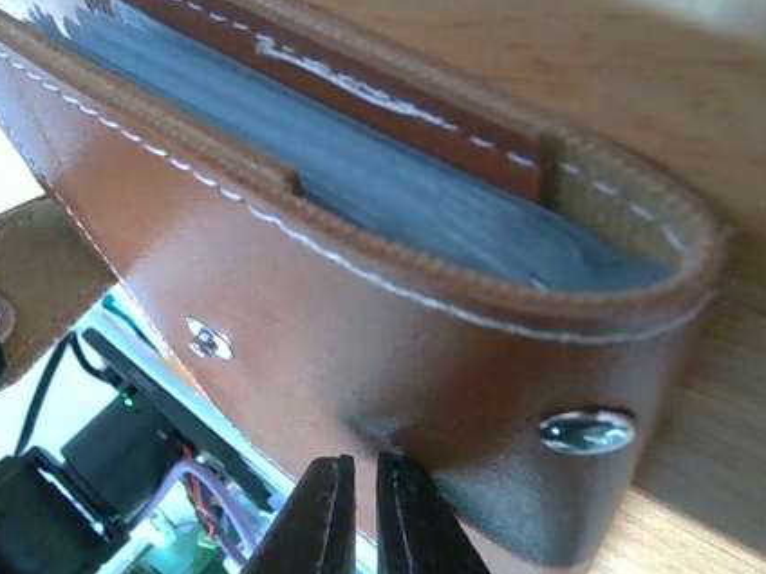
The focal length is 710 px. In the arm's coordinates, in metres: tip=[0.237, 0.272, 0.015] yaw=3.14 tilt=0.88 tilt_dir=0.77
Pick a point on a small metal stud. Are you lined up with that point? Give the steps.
Small metal stud: at (577, 432)
Going straight down, the gripper lands at: (372, 481)
Offset right in the image ≈ 0.016 m
Offset up in the image ≈ 0.049 m
Image right, in the arm's axes = (cos(yaw), sin(yaw)) = (cos(3.14), sin(3.14)) = (-1.000, 0.002)
Image up, in the arm's axes = (-sin(yaw), cos(yaw)) = (-0.002, -1.000)
Move = offset right × image right + offset up × image up = 0.016 × (-1.000, 0.002) + 0.049 × (-0.002, -1.000) = (-0.016, -0.049) m
New position = tip + move = (0.237, 0.272) + (-0.016, -0.049) = (0.221, 0.223) m
Length of the move = √((-0.016)² + (-0.049)²) = 0.052 m
Lined up (within 0.02 m)? 0.052 ≥ 0.02, so no
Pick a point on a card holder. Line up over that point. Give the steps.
Card holder: at (336, 340)
Going straight down, the gripper lands at: (372, 481)
Offset right in the image ≈ -0.004 m
Offset up in the image ≈ 0.041 m
Image right, in the arm's axes = (cos(yaw), sin(yaw)) = (cos(3.14), sin(3.14)) = (-1.000, 0.002)
Image up, in the arm's axes = (-sin(yaw), cos(yaw)) = (-0.002, -1.000)
Move = offset right × image right + offset up × image up = -0.004 × (-1.000, 0.002) + 0.041 × (-0.002, -1.000) = (0.004, -0.041) m
New position = tip + move = (0.237, 0.272) + (0.004, -0.041) = (0.241, 0.231) m
Length of the move = √(0.004² + (-0.041)²) = 0.041 m
Lined up before moving (within 0.02 m)? 0.041 ≥ 0.02, so no
